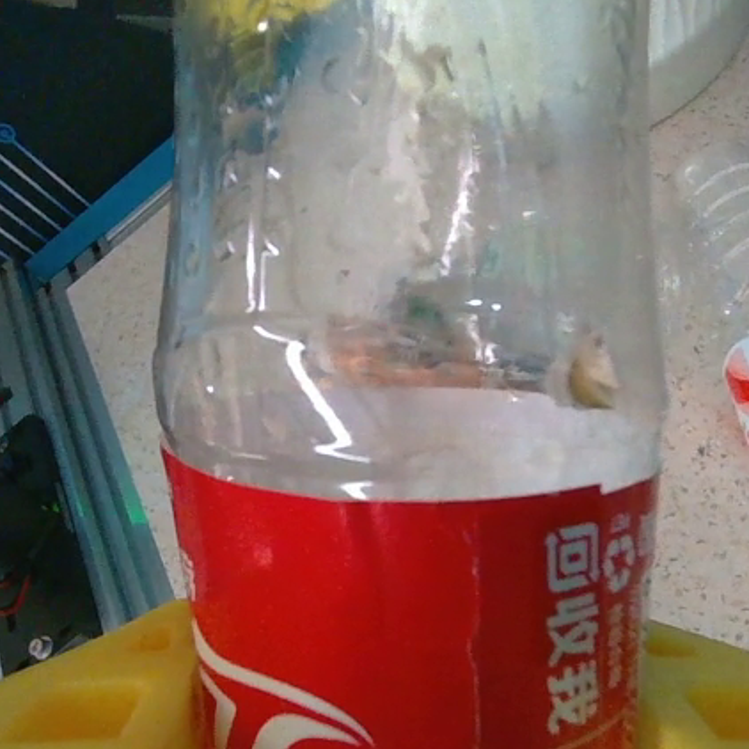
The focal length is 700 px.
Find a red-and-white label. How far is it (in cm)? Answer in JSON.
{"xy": [407, 654], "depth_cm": 5.4}
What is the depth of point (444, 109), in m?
0.060
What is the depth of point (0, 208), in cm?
63.9
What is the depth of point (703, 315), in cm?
35.7
